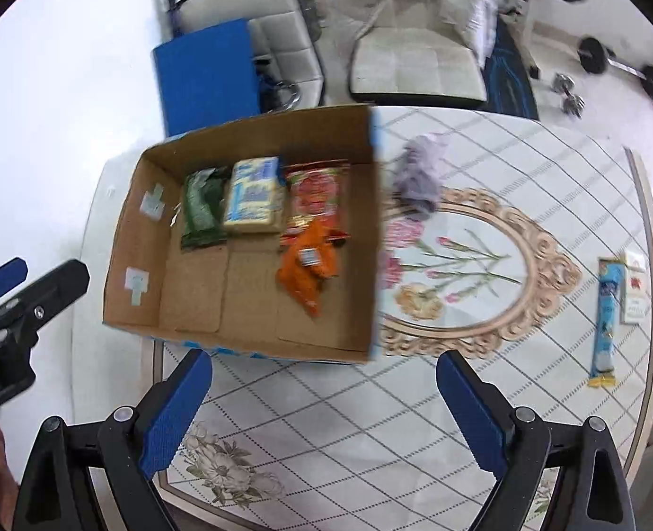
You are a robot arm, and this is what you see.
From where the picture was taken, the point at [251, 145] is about 33.6 cm away.
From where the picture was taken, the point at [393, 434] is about 29.5 cm away.
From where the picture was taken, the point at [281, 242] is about 33.9 cm away.
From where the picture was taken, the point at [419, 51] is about 73.5 cm away.
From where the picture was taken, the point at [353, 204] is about 35.3 cm away.
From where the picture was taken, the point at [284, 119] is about 29.2 cm away.
